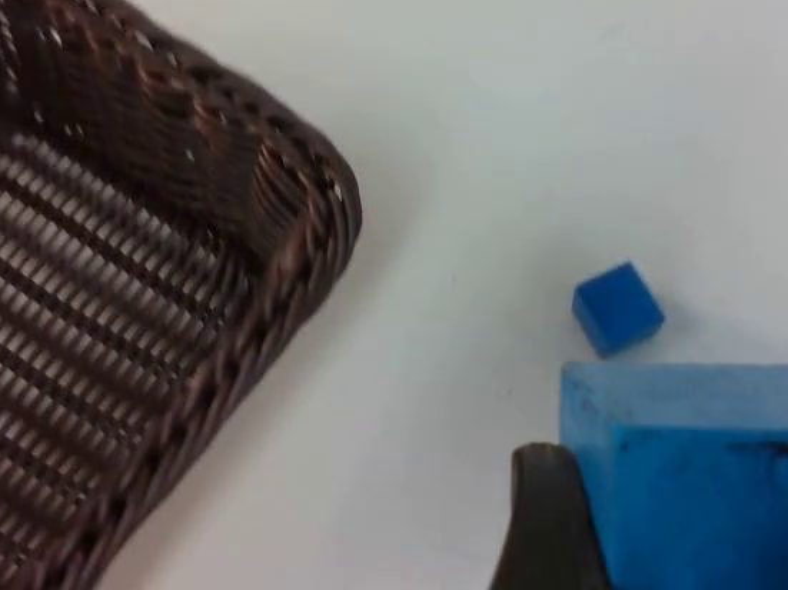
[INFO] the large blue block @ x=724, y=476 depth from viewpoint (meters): 0.086
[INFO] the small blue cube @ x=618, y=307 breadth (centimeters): 3.5
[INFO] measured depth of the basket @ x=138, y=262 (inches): 16.2
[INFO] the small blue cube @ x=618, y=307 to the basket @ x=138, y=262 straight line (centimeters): 22.2
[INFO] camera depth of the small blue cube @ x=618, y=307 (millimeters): 376
